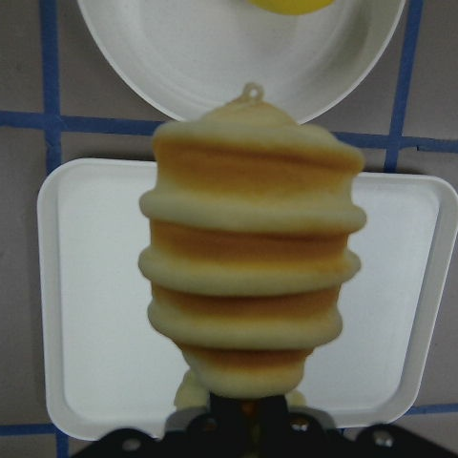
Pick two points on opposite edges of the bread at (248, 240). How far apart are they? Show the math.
Real span: about 8.9 cm
Endpoints: (229, 396), (266, 103)
Span in pixels = sqrt((266 - 229)^2 + (396 - 103)^2) = 295 px
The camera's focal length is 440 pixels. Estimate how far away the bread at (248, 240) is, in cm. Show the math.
Depth = focal length * real span / span in pixels = 440 * 8.9 / 295 = 13.3 cm
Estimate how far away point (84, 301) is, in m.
0.325
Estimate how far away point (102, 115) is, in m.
0.290
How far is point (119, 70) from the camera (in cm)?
25.6
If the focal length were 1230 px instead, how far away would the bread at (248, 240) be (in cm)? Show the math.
Depth = focal length * real span / span in pixels = 1230 * 8.9 / 295 = 37.1 cm
